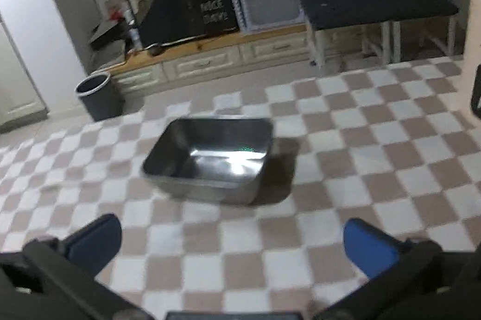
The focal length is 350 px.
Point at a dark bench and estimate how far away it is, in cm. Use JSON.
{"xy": [367, 7], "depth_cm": 150.5}
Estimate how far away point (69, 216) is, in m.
0.397
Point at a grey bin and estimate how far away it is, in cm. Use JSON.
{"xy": [99, 97], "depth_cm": 189.1}
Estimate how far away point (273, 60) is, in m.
2.001
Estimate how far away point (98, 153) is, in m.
0.485
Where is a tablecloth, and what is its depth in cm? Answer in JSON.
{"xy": [372, 196], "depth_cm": 32.2}
